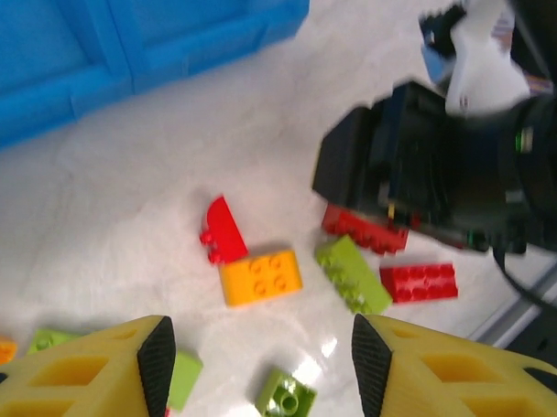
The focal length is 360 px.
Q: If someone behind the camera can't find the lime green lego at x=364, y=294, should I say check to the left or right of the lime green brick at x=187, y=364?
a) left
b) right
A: b)
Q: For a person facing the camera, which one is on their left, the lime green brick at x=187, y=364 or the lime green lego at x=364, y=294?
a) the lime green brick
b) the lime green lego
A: b)
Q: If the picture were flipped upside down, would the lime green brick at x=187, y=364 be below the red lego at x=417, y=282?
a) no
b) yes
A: a)
